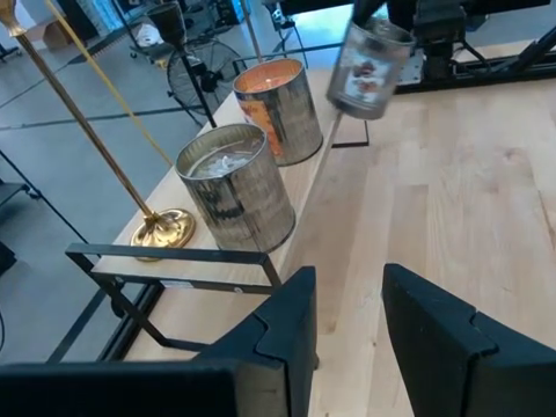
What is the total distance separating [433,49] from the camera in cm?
67.7

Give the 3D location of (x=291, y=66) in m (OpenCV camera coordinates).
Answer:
(0.014, -0.144, 0.382)

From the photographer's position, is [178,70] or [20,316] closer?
[20,316]

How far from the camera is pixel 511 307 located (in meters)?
0.366

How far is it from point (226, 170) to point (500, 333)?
24.2cm

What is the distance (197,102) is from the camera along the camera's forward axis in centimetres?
271.9

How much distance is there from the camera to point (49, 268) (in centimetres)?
216.7

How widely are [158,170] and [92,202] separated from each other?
18.19 inches

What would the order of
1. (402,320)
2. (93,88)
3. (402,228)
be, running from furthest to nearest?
(93,88) → (402,228) → (402,320)

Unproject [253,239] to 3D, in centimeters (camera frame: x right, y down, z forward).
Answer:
(-1.9, 2.5, 30.9)

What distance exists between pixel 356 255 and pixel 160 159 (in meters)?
2.436

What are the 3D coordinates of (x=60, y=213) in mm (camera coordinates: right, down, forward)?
(-1394, 35, 2539)

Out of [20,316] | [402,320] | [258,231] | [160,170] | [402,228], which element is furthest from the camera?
[160,170]

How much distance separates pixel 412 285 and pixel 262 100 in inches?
11.85

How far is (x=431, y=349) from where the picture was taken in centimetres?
7.0

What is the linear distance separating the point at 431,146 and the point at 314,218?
230mm

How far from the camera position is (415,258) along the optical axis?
44.6 cm

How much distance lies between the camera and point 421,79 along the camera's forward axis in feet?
2.366

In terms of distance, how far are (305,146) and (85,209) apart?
246.2 centimetres

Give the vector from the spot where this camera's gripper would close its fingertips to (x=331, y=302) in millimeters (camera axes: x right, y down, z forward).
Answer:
(44, 91, 330)

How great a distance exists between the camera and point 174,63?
2565 millimetres

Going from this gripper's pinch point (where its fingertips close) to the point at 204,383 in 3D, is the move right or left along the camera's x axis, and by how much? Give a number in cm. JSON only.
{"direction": "left", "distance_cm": 2.7}

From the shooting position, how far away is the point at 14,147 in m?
3.611

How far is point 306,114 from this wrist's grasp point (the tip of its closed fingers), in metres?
0.298

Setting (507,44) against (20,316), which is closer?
(507,44)

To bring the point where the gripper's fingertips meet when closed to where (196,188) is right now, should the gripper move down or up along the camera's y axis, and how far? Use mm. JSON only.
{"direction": "up", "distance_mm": 35}

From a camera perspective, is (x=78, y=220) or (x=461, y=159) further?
(x=78, y=220)
